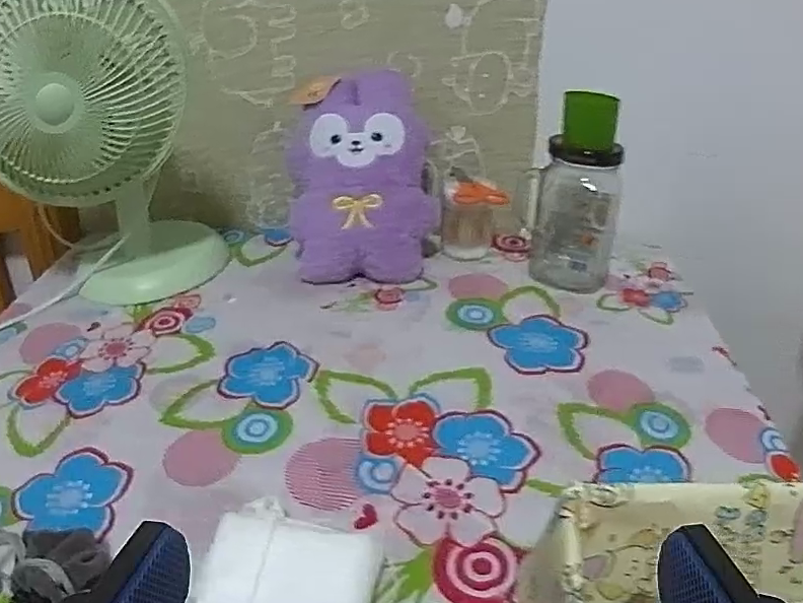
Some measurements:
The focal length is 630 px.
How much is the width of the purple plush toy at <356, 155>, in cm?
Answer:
12.5 centimetres
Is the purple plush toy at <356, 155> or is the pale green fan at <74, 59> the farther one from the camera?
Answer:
The purple plush toy
